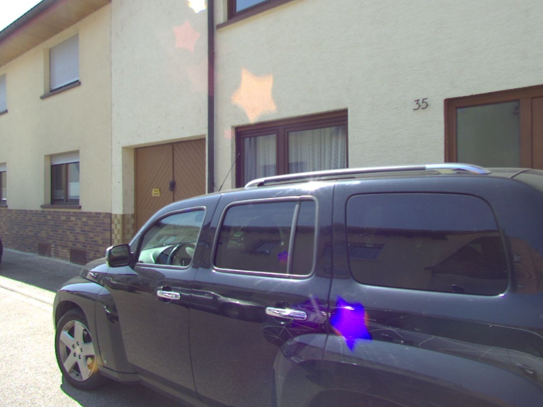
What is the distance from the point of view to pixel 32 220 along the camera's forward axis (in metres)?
10.7

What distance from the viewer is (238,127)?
20.5ft

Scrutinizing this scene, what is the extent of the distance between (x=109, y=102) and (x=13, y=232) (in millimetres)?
5856

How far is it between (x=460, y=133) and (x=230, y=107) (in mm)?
3254

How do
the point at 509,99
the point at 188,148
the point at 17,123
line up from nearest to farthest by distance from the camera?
the point at 509,99 < the point at 188,148 < the point at 17,123

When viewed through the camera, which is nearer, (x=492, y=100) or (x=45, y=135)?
(x=492, y=100)

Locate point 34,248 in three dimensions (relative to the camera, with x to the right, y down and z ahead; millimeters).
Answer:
(-6273, 1149, 10719)

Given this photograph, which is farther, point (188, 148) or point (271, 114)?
point (188, 148)

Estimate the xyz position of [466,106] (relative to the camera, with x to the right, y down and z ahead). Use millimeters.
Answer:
(2019, -981, 4370)

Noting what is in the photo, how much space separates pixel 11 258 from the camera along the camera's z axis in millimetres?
10318

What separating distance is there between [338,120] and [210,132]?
2.08 meters

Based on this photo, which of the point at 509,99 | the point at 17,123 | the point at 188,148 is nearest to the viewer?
the point at 509,99

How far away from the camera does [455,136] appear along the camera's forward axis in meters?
4.37

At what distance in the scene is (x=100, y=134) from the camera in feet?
28.2

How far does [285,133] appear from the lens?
5796 millimetres

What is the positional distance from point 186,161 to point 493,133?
4825mm

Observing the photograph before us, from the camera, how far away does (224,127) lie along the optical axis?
20.7ft

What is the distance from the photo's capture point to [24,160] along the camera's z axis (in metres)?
11.1

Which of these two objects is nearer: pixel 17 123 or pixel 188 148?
pixel 188 148

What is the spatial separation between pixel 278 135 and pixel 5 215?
1008 centimetres

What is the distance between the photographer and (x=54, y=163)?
1025 cm

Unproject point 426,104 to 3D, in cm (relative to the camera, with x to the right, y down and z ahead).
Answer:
(160, -101, 436)

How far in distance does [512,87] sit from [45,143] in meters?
10.2
